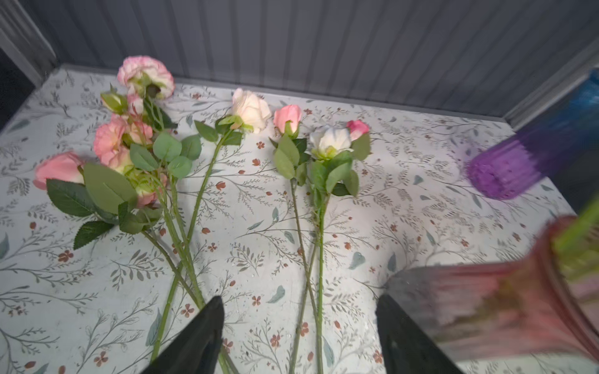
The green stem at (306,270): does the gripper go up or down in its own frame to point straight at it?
Down.
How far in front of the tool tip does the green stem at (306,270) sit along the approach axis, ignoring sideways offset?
15.5 cm.
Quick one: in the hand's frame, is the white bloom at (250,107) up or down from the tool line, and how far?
Up by 3.8 cm.
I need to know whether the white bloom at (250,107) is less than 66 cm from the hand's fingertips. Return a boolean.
True
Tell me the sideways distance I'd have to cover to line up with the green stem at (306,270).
Right by 1.2 cm.
